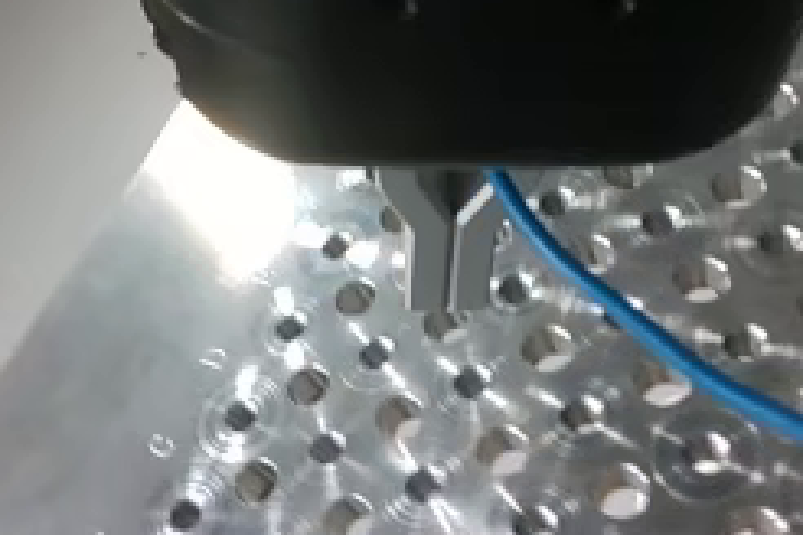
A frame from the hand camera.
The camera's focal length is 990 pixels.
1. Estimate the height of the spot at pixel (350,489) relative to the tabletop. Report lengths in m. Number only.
0.000
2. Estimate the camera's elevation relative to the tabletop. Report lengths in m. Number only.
0.151
